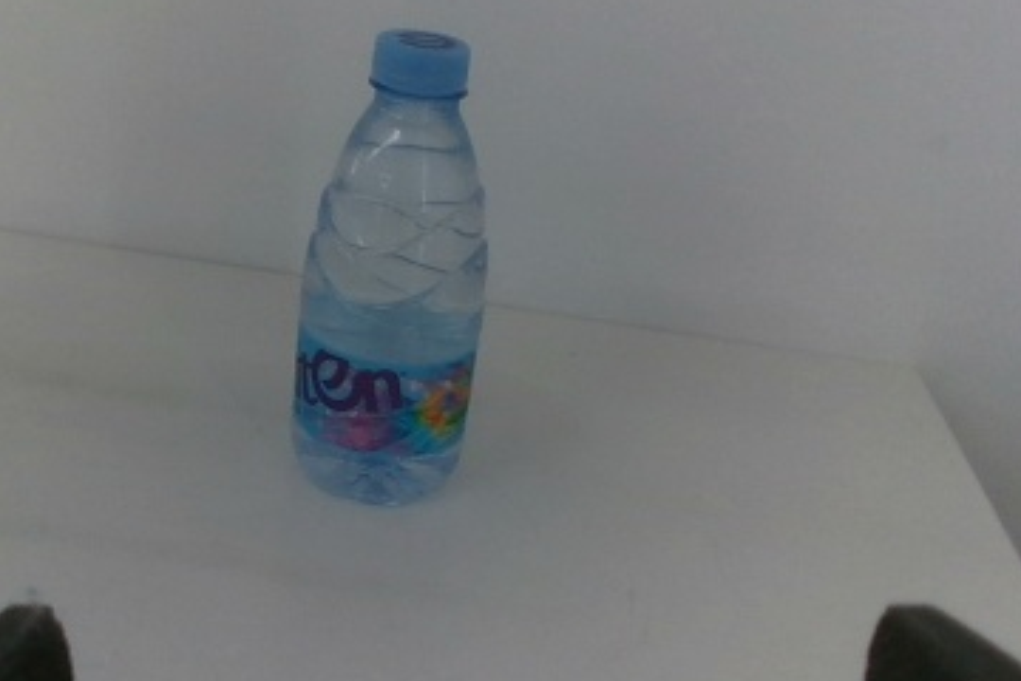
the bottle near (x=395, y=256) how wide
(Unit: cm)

about 6.2 cm

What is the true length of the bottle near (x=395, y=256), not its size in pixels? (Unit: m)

about 0.168 m

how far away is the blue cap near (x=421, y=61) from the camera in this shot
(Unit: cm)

about 39.9 cm

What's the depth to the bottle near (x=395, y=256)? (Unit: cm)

about 42.3 cm

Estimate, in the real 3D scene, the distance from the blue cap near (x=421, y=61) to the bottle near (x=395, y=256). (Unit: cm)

about 6.4 cm

